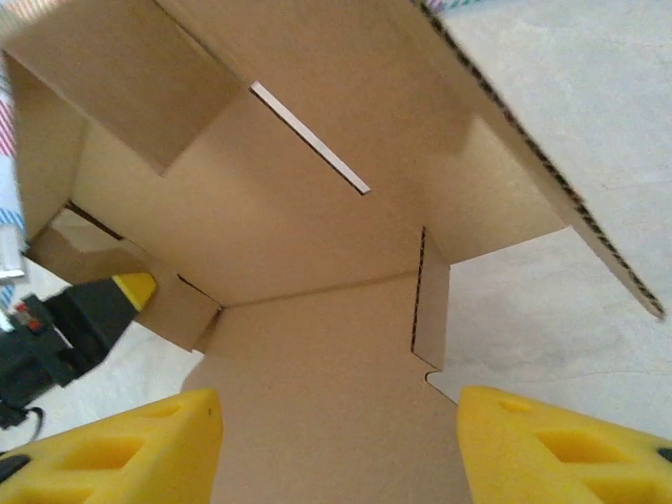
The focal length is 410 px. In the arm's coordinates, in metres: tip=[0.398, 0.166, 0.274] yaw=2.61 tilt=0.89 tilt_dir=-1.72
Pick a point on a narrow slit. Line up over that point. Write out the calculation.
Narrow slit: pixel (310, 139)
Where the gripper would land: (421, 405)
Error right in the picture ≈ -0.020 m
Error up in the picture ≈ 0.093 m
Picture right, in the arm's axes = (cos(yaw), sin(yaw)) = (cos(2.61), sin(2.61)) = (-0.862, 0.507)
Picture up, in the arm's axes = (-sin(yaw), cos(yaw)) = (-0.507, -0.862)
Move = error right · picture right + error up · picture up = -0.020 · (-0.862, 0.507) + 0.093 · (-0.507, -0.862) = (-0.030, -0.090) m
Target = tip + move = (0.398, 0.166) + (-0.030, -0.090) = (0.368, 0.076) m
Distance to move = √((-0.030)² + (-0.090)²) = 0.095 m
Lined up before the move (within 0.02 m)? 0.095 ≥ 0.02, so no
